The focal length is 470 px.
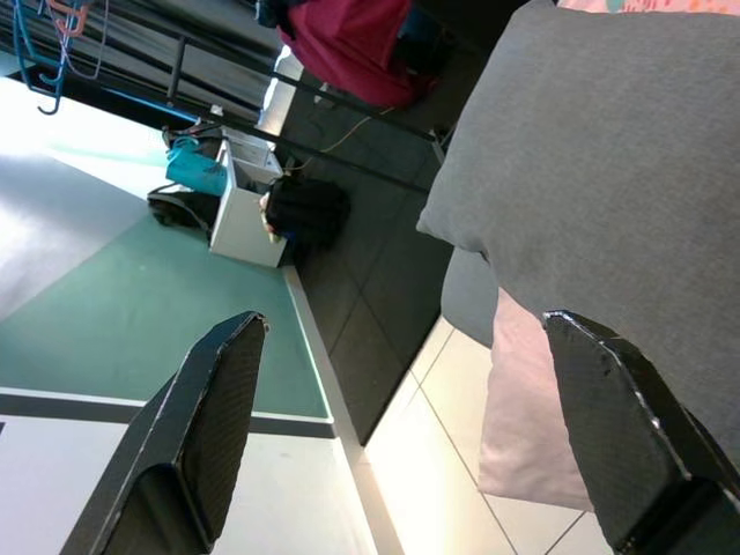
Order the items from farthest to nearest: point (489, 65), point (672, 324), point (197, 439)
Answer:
point (489, 65) > point (672, 324) > point (197, 439)

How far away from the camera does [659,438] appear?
70 mm

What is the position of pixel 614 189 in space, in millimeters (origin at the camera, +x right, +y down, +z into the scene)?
(158, -57, 313)

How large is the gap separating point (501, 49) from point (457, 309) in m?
0.454

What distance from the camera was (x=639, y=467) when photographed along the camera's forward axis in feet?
0.241

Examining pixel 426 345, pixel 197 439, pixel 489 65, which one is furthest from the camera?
pixel 426 345

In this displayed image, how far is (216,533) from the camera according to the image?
0.079 m

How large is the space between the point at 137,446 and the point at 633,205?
313 millimetres

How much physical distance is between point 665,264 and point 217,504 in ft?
0.944

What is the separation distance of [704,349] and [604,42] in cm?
23.5

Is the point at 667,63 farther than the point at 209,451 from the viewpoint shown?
Yes

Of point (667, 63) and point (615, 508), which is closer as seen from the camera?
point (615, 508)

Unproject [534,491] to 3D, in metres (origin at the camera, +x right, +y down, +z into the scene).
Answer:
(0.177, 0.240, 0.526)

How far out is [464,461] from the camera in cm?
124.0

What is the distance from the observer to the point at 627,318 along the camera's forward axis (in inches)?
11.93

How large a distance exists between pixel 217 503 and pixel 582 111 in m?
0.363

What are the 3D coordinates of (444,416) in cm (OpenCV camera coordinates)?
(19.5, 39.8, 133.9)

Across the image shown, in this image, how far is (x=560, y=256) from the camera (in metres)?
0.346

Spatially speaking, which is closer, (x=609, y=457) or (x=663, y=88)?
(x=609, y=457)

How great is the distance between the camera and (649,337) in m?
0.292

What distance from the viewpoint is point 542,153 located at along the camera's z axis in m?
0.376

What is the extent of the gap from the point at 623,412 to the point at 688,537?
0.019m

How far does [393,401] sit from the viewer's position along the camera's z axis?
156.2cm
